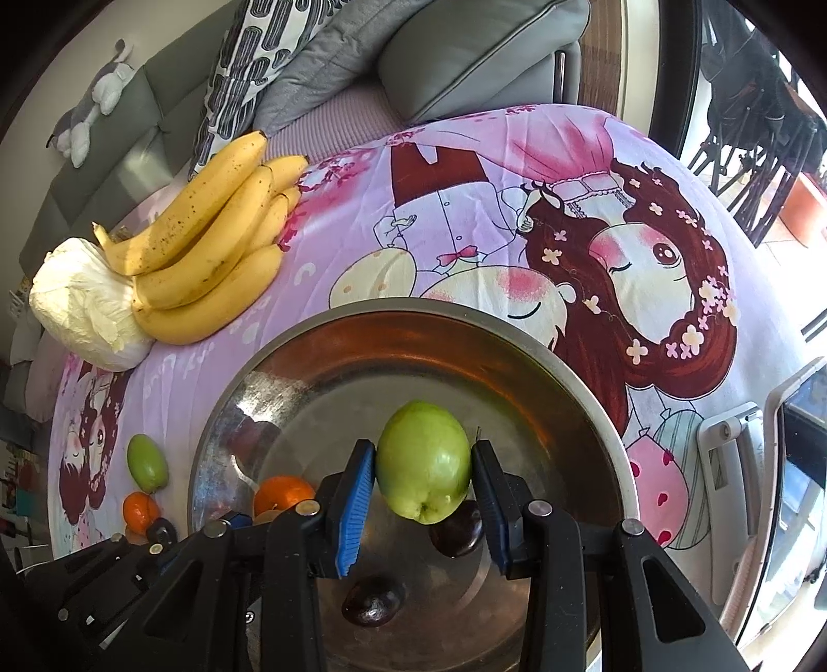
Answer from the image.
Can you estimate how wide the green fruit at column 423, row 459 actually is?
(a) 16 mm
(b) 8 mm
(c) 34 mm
(c)
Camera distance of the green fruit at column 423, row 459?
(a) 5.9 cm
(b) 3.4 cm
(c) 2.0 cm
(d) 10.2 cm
(d)
